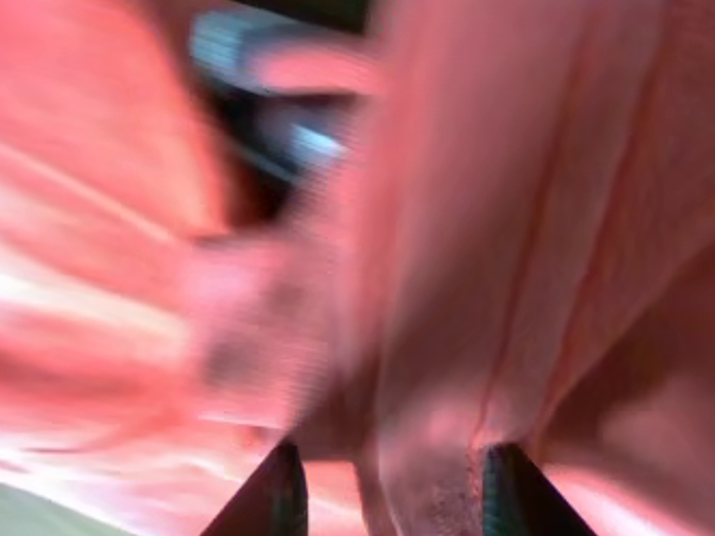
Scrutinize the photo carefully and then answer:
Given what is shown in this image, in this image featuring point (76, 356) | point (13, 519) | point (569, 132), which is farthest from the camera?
point (13, 519)

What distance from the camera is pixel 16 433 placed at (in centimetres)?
15.3

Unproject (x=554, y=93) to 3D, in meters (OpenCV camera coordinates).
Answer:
(0.028, -0.024, 0.096)

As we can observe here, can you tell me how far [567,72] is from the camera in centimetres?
9.4

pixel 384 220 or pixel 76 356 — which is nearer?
pixel 384 220

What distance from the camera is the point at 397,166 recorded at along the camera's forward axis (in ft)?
0.333

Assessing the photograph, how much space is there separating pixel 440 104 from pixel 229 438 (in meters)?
0.072

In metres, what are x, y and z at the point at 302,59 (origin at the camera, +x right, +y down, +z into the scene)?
(-0.008, -0.031, 0.102)

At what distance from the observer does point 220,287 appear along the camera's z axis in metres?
0.112

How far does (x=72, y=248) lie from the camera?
0.122 m

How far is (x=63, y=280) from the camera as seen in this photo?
0.129 m

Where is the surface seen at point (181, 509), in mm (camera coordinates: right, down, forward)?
(-40, 55, 165)

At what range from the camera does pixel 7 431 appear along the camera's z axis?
15.4cm

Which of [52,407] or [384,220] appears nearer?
[384,220]

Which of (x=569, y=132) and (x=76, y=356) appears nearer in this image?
(x=569, y=132)

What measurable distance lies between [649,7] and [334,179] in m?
0.048

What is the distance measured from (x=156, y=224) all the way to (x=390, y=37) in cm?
4.7

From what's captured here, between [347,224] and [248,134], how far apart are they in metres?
0.021

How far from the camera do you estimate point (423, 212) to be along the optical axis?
10.3cm

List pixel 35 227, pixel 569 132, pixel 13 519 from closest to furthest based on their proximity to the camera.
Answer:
pixel 569 132 < pixel 35 227 < pixel 13 519

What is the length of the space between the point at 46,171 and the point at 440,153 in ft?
0.212

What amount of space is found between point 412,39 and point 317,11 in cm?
2.2

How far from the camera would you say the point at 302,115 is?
10.4 centimetres
